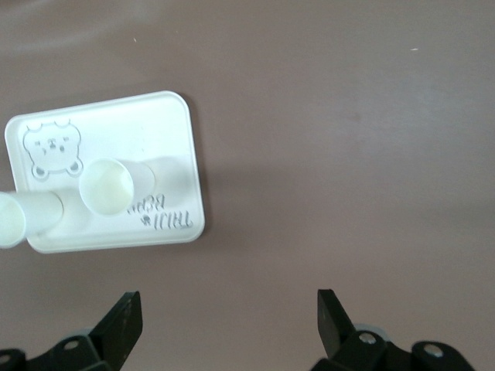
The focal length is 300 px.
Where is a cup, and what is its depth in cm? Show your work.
Location: (112, 183)
Edge pixels: (79, 187), (154, 187)
Span in the image = 154 - 79 = 75 px
Real span: about 9.7 cm
Distance = focal length * real span / span in the image = 300 * 9.7 / 75 = 38.8 cm
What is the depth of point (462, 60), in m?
0.372
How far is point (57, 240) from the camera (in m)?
0.490
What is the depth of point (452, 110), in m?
0.381
